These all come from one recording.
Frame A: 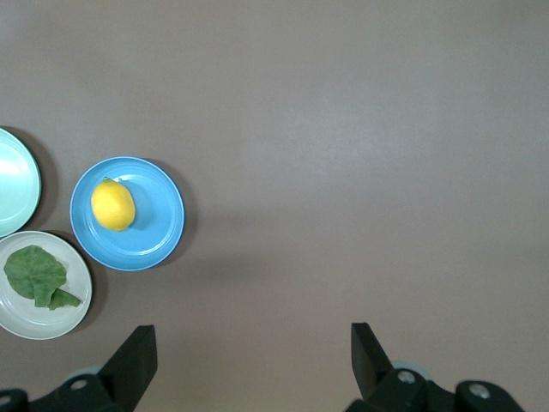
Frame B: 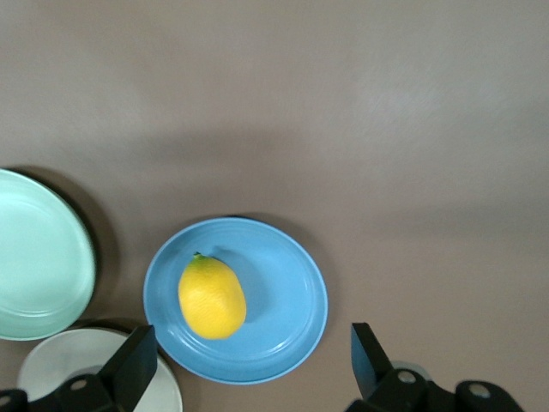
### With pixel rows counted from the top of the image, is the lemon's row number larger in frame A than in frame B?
no

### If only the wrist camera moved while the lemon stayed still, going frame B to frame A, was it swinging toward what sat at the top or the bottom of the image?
the bottom

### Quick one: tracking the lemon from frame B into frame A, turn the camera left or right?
left

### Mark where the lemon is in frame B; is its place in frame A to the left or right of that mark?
left

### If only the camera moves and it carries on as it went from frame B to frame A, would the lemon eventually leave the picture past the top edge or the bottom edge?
the top edge

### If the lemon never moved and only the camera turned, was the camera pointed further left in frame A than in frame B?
no

